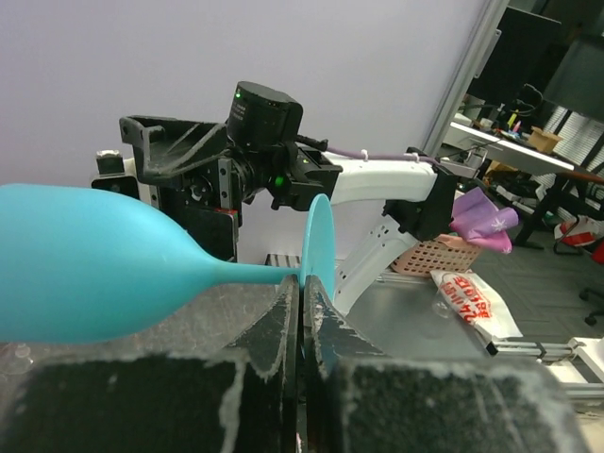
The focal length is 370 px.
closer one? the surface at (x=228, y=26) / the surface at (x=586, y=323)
The surface at (x=228, y=26) is nearer.

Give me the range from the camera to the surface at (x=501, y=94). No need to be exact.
That's 91 cm.

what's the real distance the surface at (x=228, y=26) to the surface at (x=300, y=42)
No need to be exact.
The distance is about 13 cm.

